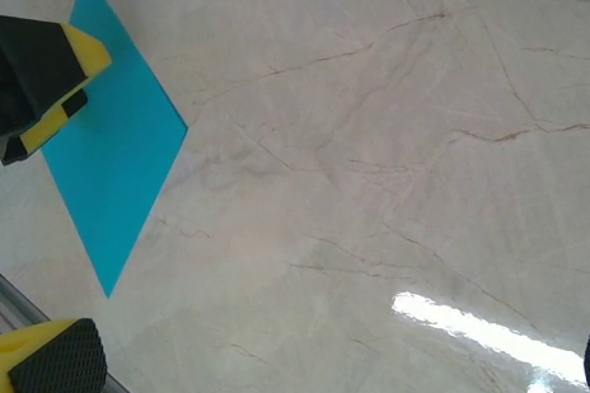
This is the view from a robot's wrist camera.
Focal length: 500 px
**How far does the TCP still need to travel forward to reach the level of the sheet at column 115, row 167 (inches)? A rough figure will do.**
11

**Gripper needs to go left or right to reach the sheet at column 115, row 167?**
left

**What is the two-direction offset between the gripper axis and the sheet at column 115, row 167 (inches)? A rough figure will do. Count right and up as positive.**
-7, -4

